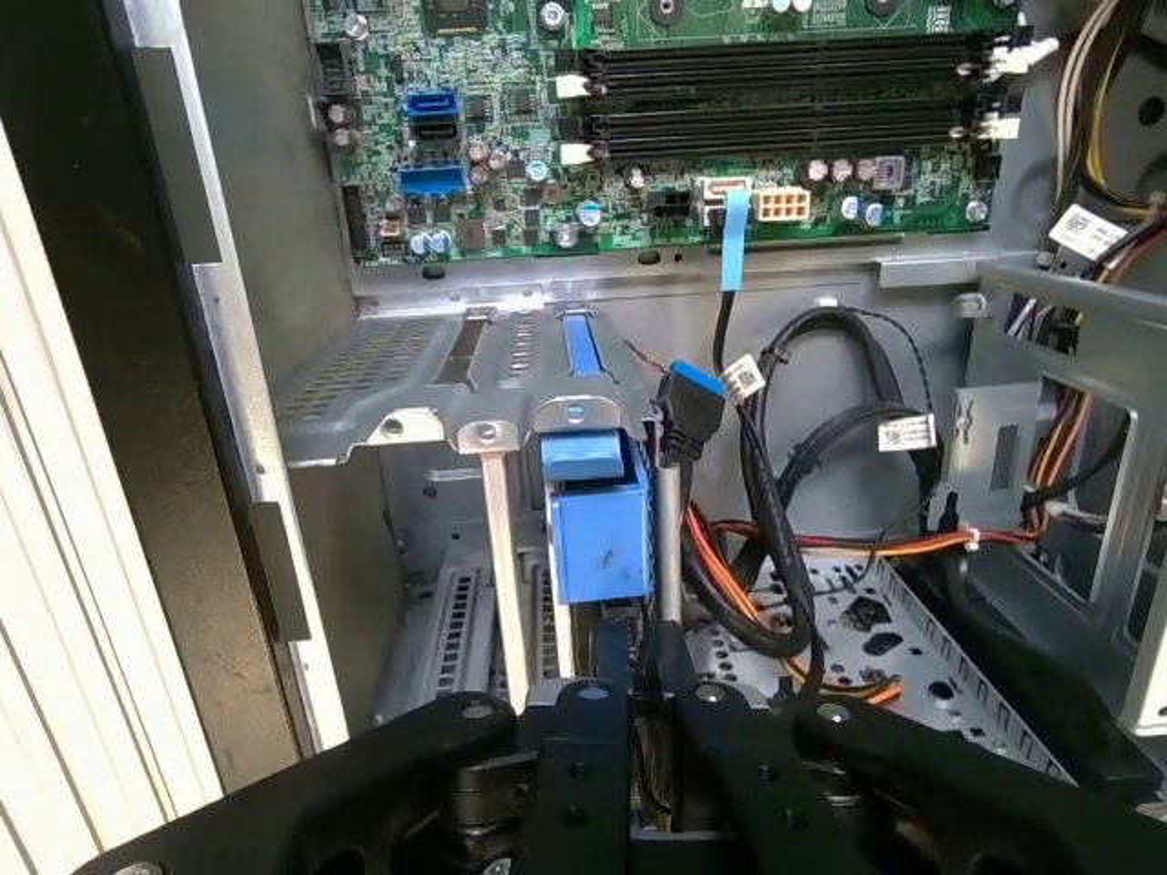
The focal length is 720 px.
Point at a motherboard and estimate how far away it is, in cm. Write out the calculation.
Position in the image: (500, 128)
Edges: (327, 133), (1007, 133)
Size in pixels = 1007 - 327 = 680 px
True size ≈ 23.9 cm
Depth = focal length × true size / size in pixels = 720 × 23.9 / 680 = 25.3 cm
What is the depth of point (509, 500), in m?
0.160
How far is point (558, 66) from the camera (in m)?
0.238
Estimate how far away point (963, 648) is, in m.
0.271
